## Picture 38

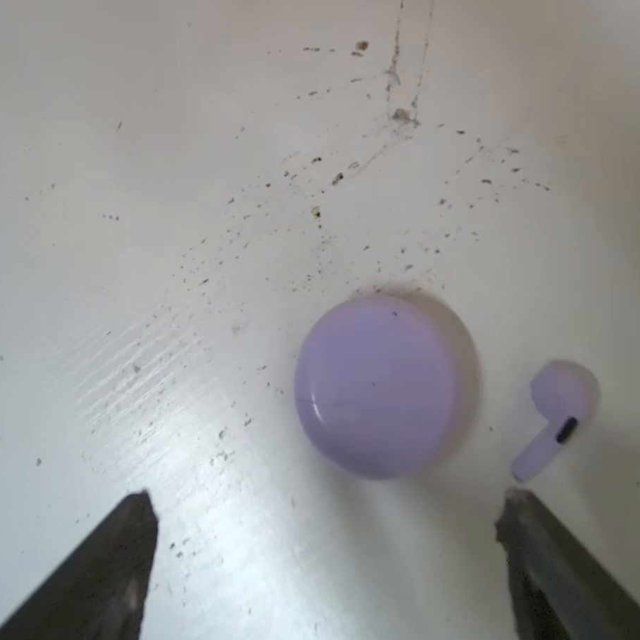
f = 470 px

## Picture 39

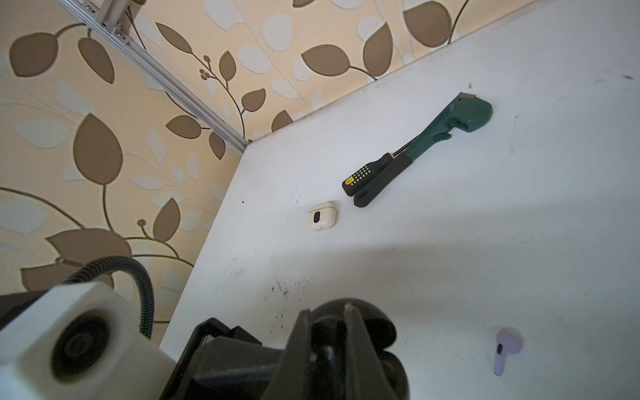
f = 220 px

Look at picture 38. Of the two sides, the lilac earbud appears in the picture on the right.
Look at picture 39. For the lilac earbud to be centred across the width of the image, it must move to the left.
